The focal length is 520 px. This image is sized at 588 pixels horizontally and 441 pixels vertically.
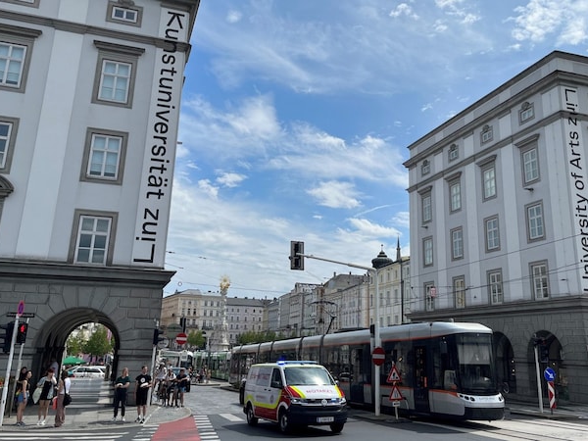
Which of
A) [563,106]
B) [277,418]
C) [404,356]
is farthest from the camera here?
[563,106]

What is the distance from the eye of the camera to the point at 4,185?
22.3 metres

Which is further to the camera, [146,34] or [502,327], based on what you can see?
[502,327]

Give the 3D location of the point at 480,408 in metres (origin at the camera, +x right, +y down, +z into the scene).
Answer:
(6.16, 6.19, 16.70)

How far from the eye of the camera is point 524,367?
29578 mm

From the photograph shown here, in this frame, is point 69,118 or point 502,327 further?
point 502,327

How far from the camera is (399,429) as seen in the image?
16.0m

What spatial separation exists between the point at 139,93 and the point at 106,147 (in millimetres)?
3069

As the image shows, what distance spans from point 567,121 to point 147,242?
24.7 meters

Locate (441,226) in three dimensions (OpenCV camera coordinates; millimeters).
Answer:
(11642, 506, 40082)

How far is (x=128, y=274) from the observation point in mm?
21900

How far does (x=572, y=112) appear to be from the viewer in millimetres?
30054

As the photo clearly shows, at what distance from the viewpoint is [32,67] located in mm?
24128

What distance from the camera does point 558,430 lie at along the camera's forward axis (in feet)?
52.0

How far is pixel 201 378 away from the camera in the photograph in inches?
2181

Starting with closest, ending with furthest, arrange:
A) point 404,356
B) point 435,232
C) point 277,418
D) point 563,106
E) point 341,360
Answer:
point 277,418 < point 404,356 < point 341,360 < point 563,106 < point 435,232

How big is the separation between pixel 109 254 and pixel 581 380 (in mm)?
24165

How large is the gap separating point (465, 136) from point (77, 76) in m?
27.1

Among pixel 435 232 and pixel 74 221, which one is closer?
pixel 74 221

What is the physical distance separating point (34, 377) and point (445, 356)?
16.6m

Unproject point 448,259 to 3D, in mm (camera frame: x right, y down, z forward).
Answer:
(11789, 2957, 38759)

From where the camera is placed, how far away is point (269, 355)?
1349 inches

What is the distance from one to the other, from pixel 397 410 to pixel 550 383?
771 cm
